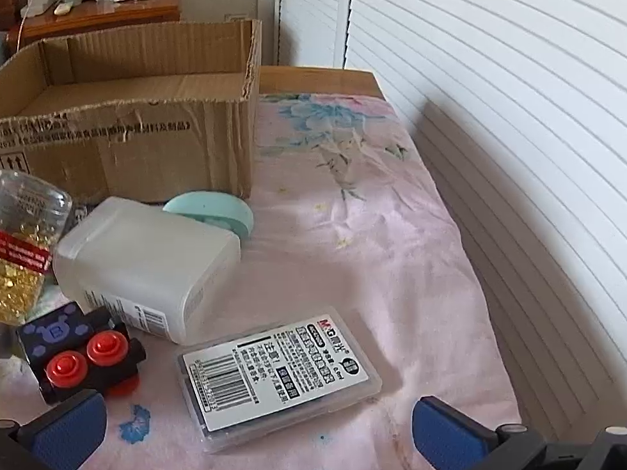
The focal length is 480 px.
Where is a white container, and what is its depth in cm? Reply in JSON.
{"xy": [161, 268], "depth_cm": 22.5}
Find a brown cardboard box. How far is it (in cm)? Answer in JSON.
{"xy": [147, 112], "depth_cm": 27.1}
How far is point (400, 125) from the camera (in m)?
0.419
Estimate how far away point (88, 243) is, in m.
0.236
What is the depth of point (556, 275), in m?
0.380
